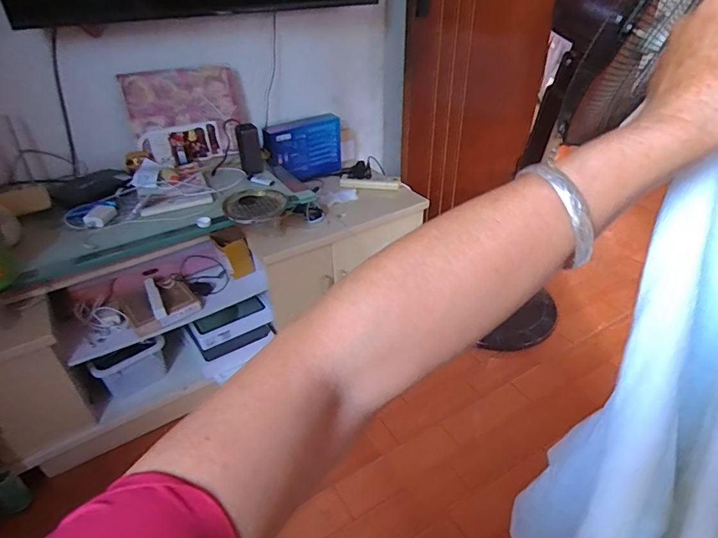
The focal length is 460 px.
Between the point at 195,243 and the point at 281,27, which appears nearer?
the point at 195,243

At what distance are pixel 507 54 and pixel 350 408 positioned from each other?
210.0 cm

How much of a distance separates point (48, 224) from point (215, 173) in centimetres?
42.7

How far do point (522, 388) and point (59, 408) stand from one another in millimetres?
1240

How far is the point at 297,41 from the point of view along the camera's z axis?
1.44 meters

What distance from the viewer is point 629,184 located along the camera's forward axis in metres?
0.23

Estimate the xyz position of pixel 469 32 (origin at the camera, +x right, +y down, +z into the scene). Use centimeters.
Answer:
(40.3, -86.3, 166.7)

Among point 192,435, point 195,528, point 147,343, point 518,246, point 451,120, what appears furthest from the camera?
point 451,120

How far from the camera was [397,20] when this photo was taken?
160.5 centimetres

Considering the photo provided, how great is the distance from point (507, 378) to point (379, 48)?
3.952ft

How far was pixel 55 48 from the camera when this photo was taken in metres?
1.15

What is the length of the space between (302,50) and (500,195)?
141.9 cm

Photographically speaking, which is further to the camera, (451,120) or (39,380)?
(451,120)

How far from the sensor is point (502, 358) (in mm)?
1423

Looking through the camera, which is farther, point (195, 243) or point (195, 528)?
point (195, 243)

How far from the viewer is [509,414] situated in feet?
4.27

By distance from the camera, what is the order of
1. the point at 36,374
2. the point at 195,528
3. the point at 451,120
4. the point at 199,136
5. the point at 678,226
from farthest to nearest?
the point at 451,120 > the point at 199,136 > the point at 36,374 > the point at 678,226 > the point at 195,528

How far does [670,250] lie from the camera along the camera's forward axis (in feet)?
0.98

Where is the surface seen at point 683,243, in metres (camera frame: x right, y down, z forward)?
(0.209, -0.016, 0.295)

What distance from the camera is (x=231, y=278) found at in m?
1.30

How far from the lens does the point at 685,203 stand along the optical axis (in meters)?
0.30

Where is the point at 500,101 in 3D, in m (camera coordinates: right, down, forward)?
(0.649, -0.766, 2.090)

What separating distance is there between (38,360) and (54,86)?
26.82 inches
